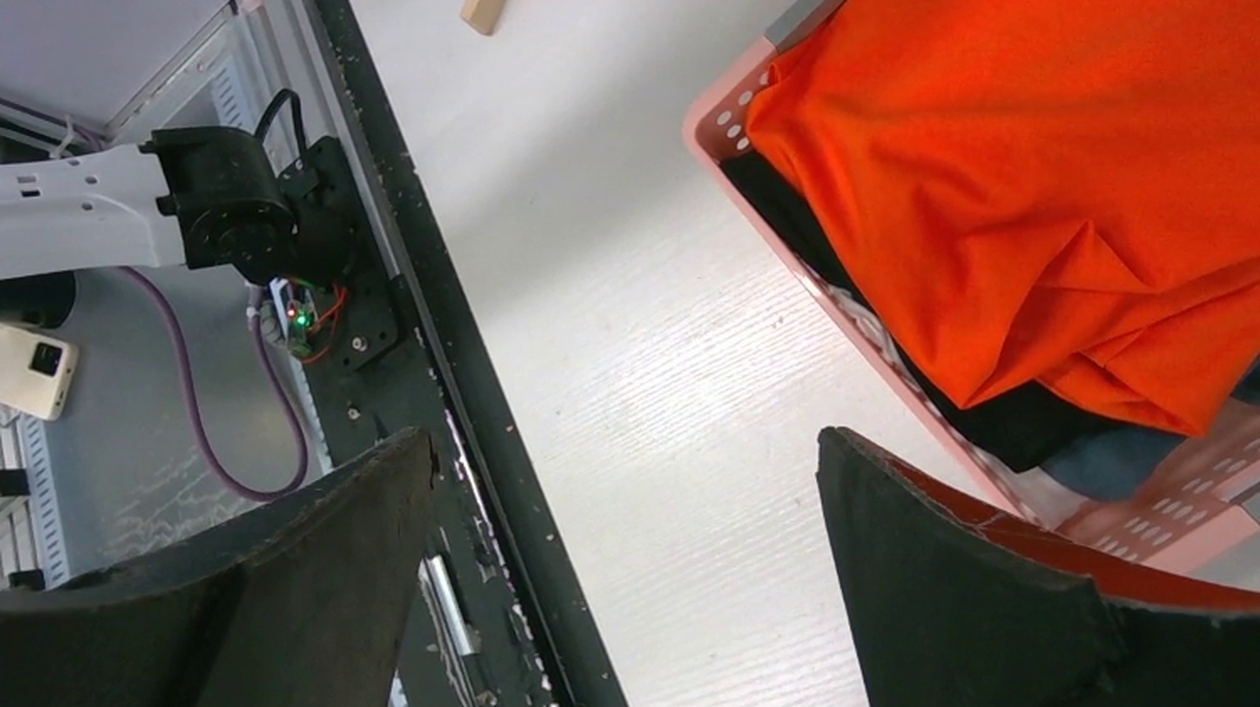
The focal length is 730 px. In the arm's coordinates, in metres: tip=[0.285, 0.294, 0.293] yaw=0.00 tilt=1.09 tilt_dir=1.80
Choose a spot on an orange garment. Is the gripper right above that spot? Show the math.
Orange garment: at (1047, 125)
Going straight down, the gripper lands at: (832, 460)
Gap right in the picture ≈ 0.105 m
Gap up in the picture ≈ 0.130 m
Picture right, in the arm's axes = (cos(yaw), sin(yaw)) = (cos(0.00), sin(0.00)) = (1.000, 0.000)
Picture up, in the arm's axes = (-sin(yaw), cos(yaw)) = (0.000, 1.000)
Move = gap right · picture right + gap up · picture up = 0.105 · (1.000, 0.000) + 0.130 · (0.000, 1.000) = (0.105, 0.130) m
Goal = tip + move = (0.285, 0.294) + (0.105, 0.130) = (0.390, 0.424) m
Distance to move = √(0.105² + 0.130²) = 0.167 m
Lined up (within 0.02 m)? 0.167 ≥ 0.02, so no
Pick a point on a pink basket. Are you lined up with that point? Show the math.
Pink basket: at (1186, 519)
Going straight down, the gripper lands at: (832, 460)
Gap right in the picture ≈ 0.144 m
Gap up in the picture ≈ -0.024 m
Picture right, in the arm's axes = (cos(yaw), sin(yaw)) = (cos(0.00), sin(0.00)) = (1.000, 0.000)
Picture up, in the arm's axes = (-sin(yaw), cos(yaw)) = (0.000, 1.000)
Move = gap right · picture right + gap up · picture up = 0.144 · (1.000, 0.000) + (-0.024) · (0.000, 1.000) = (0.144, -0.024) m
Goal = tip + move = (0.285, 0.294) + (0.144, -0.024) = (0.429, 0.270) m
Distance to move = √(0.144² + (-0.024)²) = 0.146 m
Lined up (within 0.02 m)? 0.146 ≥ 0.02, so no
